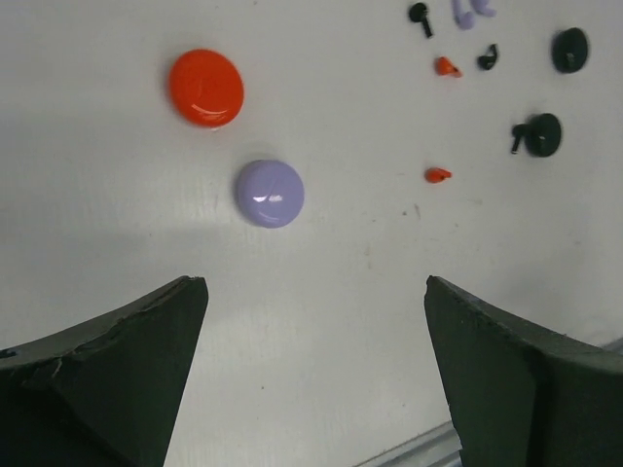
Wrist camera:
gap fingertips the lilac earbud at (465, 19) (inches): 13.7
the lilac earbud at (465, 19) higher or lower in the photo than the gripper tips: higher
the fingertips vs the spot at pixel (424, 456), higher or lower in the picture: higher
